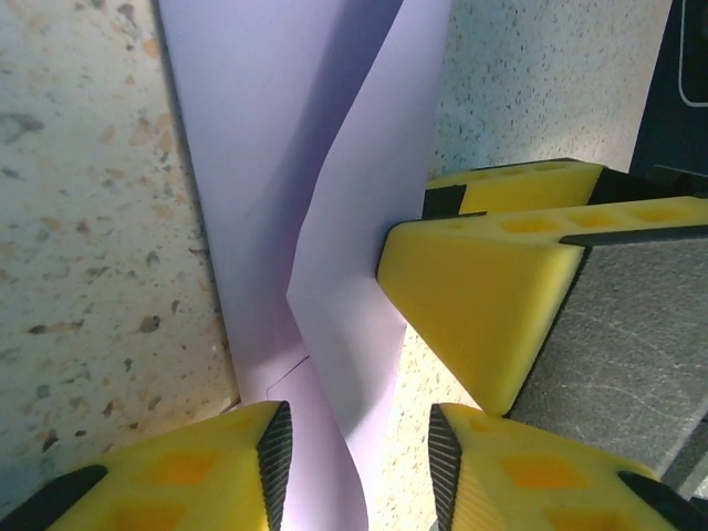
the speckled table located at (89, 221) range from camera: 2.5 inches
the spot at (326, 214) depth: 3.5 inches
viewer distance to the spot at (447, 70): 5.2 inches
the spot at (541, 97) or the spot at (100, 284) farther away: the spot at (541, 97)
